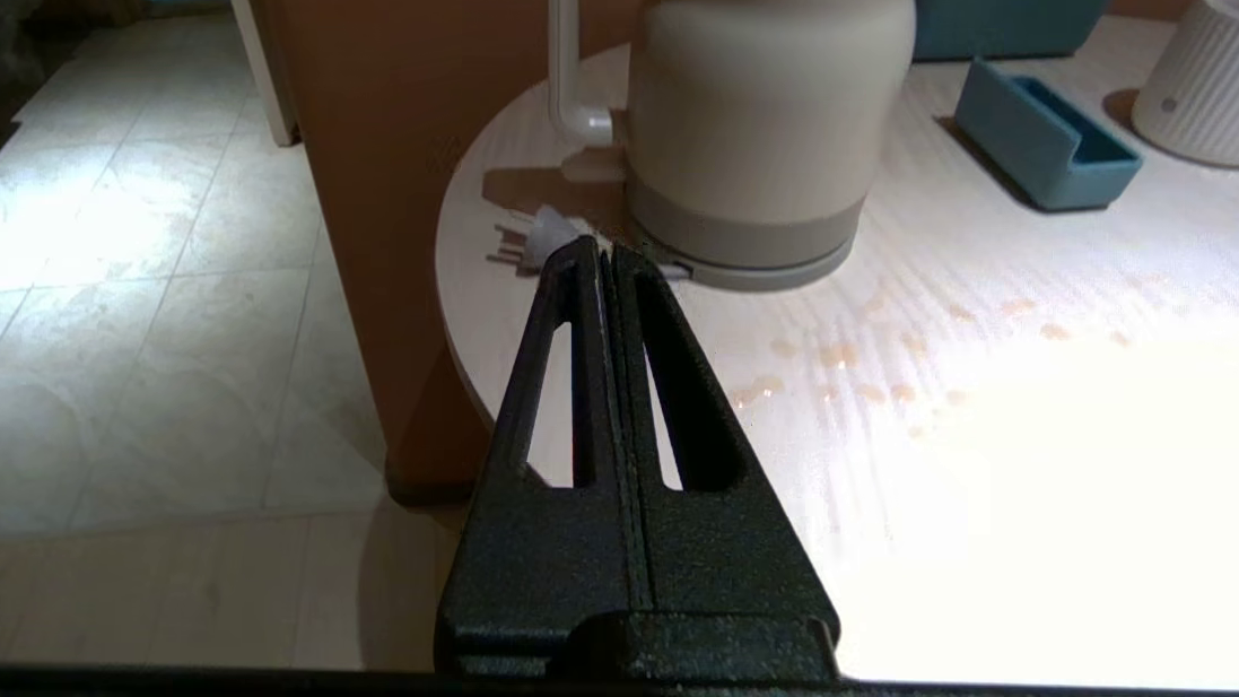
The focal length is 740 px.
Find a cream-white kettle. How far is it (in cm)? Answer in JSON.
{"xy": [777, 17], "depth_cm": 34.1}
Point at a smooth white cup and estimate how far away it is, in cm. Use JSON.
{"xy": [1194, 113], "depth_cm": 50.8}
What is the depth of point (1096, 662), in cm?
28.1
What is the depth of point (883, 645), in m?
0.29
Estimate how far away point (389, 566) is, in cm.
115.7
